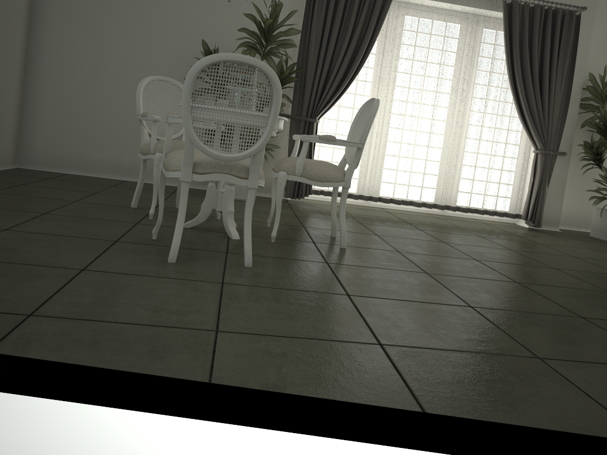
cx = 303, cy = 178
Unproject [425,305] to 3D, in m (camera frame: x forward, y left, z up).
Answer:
(2.45, -0.57, -0.60)

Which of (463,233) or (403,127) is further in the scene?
(403,127)

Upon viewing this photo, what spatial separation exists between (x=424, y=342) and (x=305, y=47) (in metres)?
4.34

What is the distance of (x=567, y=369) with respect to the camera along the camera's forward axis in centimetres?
188

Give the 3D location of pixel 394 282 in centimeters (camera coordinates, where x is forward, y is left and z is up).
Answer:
(282, -49, -56)

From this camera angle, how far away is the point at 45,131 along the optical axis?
5.71m

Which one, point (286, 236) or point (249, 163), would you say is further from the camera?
point (286, 236)

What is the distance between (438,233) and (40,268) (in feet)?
11.7

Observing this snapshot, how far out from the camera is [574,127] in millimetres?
6410

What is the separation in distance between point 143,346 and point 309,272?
1289 millimetres

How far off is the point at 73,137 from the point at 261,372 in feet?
16.2

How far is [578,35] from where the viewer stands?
20.0 feet

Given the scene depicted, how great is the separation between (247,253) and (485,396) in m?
1.46

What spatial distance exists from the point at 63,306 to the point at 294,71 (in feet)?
13.6

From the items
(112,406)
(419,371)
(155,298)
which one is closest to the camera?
(112,406)

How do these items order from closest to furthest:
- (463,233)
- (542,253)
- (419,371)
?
(419,371) → (542,253) → (463,233)

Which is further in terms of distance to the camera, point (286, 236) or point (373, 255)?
point (286, 236)

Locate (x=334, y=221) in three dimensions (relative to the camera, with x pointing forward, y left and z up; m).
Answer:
(3.94, -0.23, -0.33)

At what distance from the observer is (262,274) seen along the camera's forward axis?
2.64 meters

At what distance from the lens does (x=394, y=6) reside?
5985mm

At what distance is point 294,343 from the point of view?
178 centimetres

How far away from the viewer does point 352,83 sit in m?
5.99

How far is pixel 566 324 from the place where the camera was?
2443 mm
